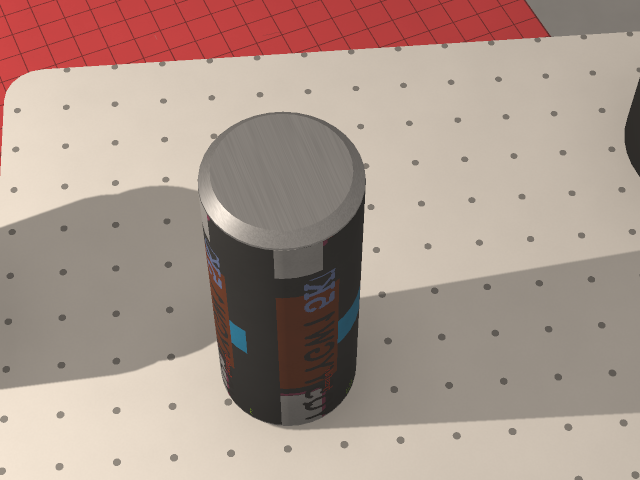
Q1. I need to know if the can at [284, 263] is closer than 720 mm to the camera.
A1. Yes.

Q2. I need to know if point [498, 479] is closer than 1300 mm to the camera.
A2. Yes.

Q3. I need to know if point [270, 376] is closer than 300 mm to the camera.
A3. No.

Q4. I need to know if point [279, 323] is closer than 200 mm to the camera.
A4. No.

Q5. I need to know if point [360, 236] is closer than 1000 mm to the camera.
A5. Yes.

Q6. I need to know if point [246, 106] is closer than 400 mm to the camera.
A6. No.

